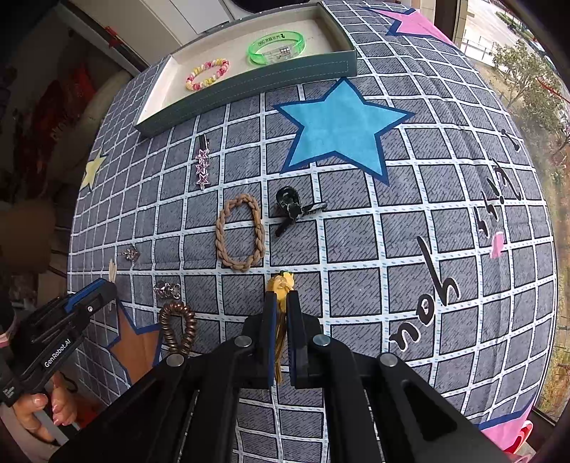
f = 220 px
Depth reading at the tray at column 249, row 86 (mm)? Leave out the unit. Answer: 192
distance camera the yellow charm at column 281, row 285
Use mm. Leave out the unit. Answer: 129
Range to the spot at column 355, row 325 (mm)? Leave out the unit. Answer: 142
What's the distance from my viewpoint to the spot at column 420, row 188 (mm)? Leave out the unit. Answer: 142
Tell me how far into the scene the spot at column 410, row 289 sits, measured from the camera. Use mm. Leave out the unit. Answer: 134
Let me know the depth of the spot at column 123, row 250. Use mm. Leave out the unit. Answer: 227
